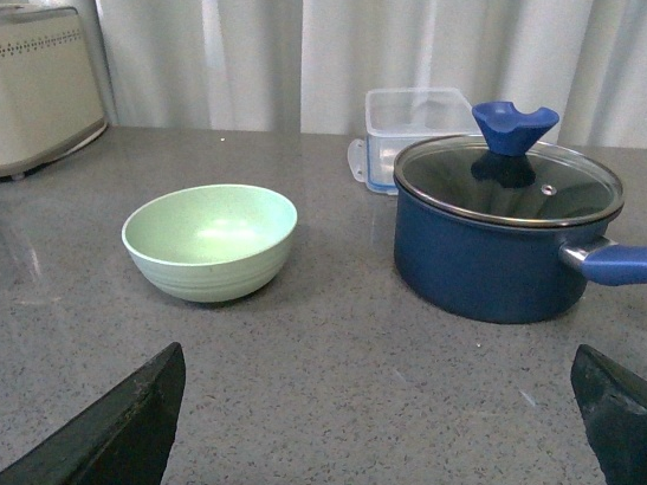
Depth-wise, the spot at pixel column 557, row 81 exceeds the spot at pixel column 377, row 147 by 5in.
In this image, the depth of the spot at pixel column 645, row 237 is roughly 18in.
Between the spot at pixel column 186, row 465 and the spot at pixel column 13, row 20, the object deeper in the scene is the spot at pixel column 13, row 20.
